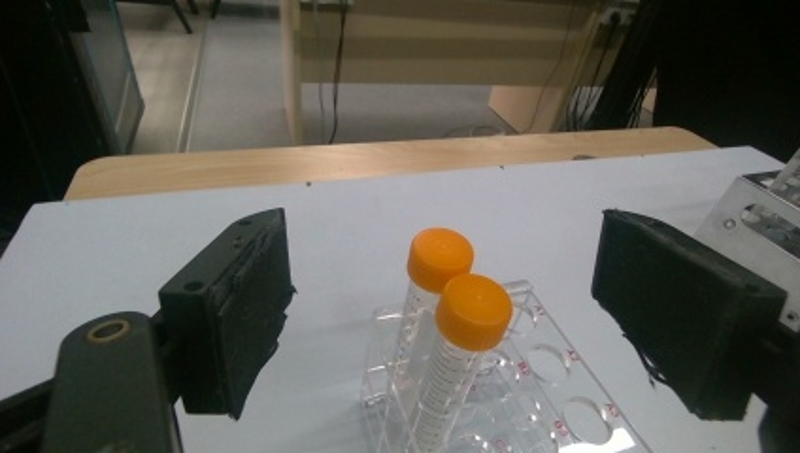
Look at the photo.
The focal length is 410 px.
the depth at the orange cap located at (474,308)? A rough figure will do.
About 4 in.
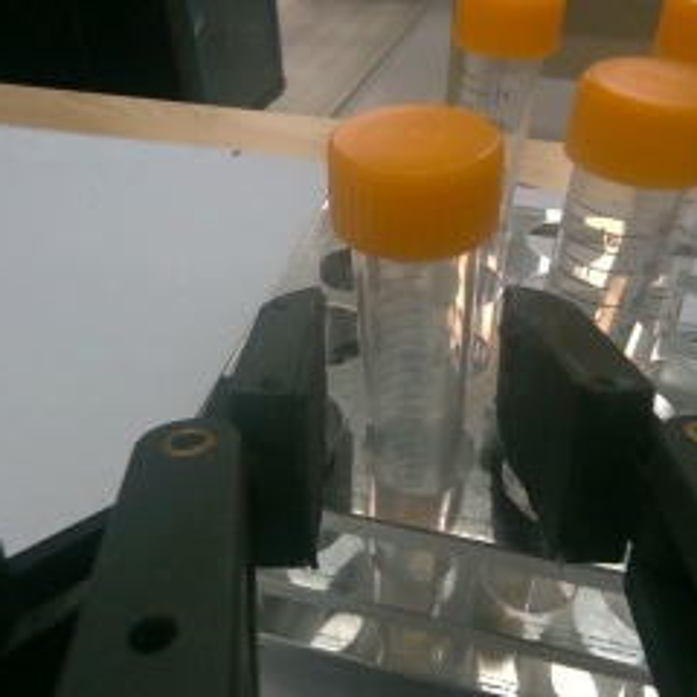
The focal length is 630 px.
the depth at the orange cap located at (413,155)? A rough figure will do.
About 3 in.
